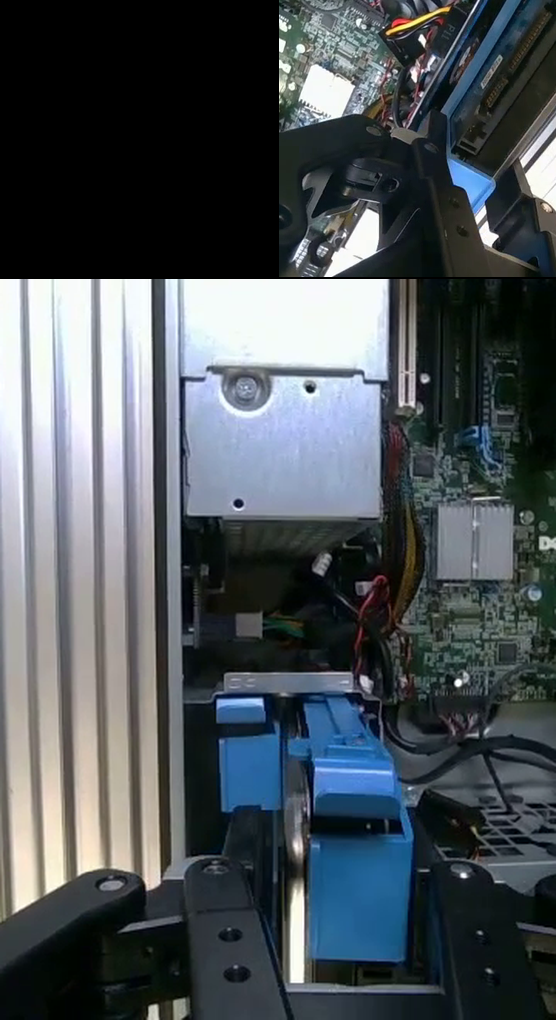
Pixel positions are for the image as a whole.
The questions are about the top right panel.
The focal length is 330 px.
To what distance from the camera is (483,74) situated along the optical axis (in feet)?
0.46

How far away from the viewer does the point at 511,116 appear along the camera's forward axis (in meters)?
0.12

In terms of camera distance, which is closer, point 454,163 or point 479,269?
point 479,269

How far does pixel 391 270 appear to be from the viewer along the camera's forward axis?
2.80 inches

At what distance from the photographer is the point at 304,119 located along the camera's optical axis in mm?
375

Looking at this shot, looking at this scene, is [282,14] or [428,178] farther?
[282,14]

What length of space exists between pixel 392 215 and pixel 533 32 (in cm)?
8.1

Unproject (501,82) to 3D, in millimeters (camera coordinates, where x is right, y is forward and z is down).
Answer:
(32, 125, -21)

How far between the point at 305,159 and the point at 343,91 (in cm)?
27.2

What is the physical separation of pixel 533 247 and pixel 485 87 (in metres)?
0.07

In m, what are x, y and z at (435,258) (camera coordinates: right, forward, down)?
(0.004, 0.072, 0.027)

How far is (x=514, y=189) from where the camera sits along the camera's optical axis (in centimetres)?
12.5

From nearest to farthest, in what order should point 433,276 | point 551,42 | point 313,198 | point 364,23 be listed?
1. point 433,276
2. point 313,198
3. point 551,42
4. point 364,23

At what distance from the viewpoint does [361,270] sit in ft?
0.22

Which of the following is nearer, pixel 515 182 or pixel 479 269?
pixel 479 269

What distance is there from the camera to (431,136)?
13.2 cm

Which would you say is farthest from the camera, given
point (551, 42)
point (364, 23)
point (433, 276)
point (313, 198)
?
point (364, 23)

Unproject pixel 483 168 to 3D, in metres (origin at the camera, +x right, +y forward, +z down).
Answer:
(0.027, 0.132, 0.012)

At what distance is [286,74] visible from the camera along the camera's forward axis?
356 mm

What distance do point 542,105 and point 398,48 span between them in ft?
0.30

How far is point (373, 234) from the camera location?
23.6 cm

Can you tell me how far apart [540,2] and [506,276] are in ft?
0.32

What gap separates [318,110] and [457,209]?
0.992 ft
